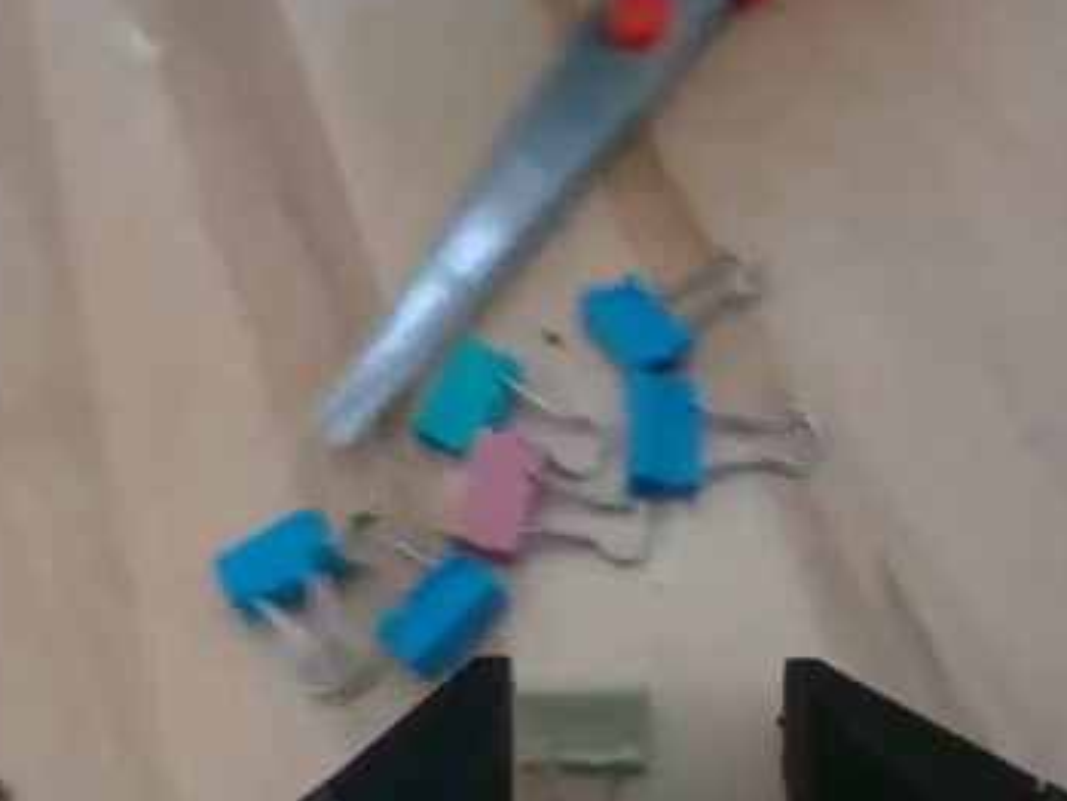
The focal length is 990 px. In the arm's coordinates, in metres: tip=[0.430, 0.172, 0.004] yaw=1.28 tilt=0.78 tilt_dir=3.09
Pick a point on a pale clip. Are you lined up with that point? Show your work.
Pale clip: at (582, 735)
Spot straight below the gripper: (652, 712)
Offset right in the image ≈ -0.009 m
Offset up in the image ≈ -0.003 m
Image right, in the arm's axes = (cos(yaw), sin(yaw)) = (cos(1.28), sin(1.28)) = (0.287, 0.958)
Image up, in the arm's axes = (-sin(yaw), cos(yaw)) = (-0.958, 0.287)
Move = offset right × image right + offset up × image up = -0.009 × (0.287, 0.958) + (-0.003) × (-0.958, 0.287) = (0.000, -0.009) m
Goal = tip + move = (0.430, 0.172) + (0.000, -0.009) = (0.430, 0.163) m
Distance to move = √(0.000² + (-0.009)²) = 0.009 m
Lined up (within 0.02 m)? 0.009 < 0.02, so yes
